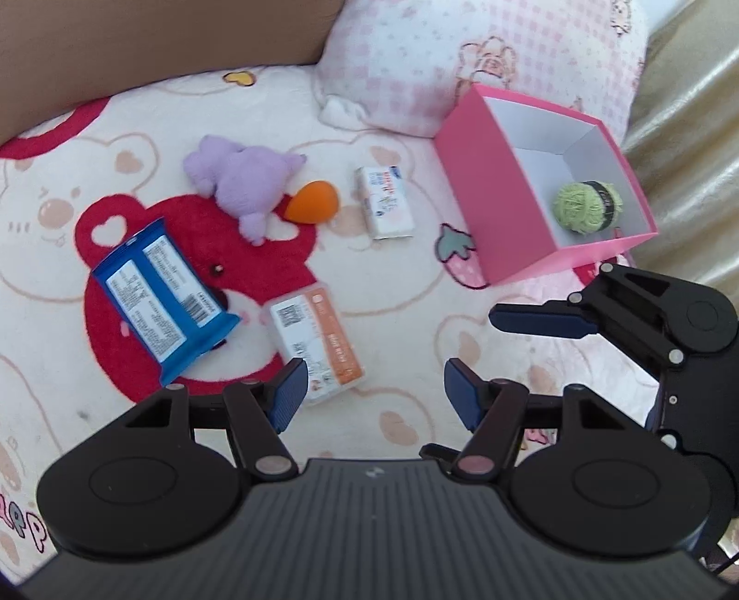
<question>which is deeper the green yarn ball at (x=578, y=207) or the purple plush toy
Format: JSON</question>
<answer>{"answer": "green yarn ball"}</answer>
<question>Could you tell me the width of the orange ball at (x=314, y=205), in meters? Roughly is fine. Format: JSON</question>
<answer>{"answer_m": 0.05}</answer>
